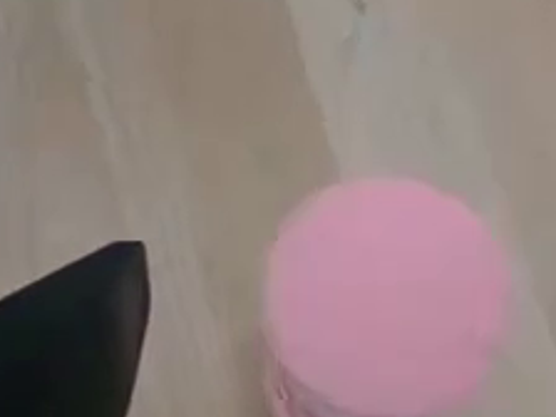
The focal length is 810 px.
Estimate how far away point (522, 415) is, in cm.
22.7
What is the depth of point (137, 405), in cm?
22.3
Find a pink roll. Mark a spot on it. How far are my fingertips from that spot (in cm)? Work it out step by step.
Where the fingertips would meet: at (400, 272), depth ≈ 10.9 cm
Pink roll: at (385, 259), depth ≈ 14.2 cm
Ahead = object depth - fingertip depth = 14.2 - 10.9 = 3.3 cm
Right of the fingertips ≈ 0.1 cm
Down from the fingertips ≈ 0.3 cm
Distance = √(ahead² + right² + down²) = √(3.3² + 0.1² + 0.3²) = 3.3 cm
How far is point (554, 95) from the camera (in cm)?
27.1
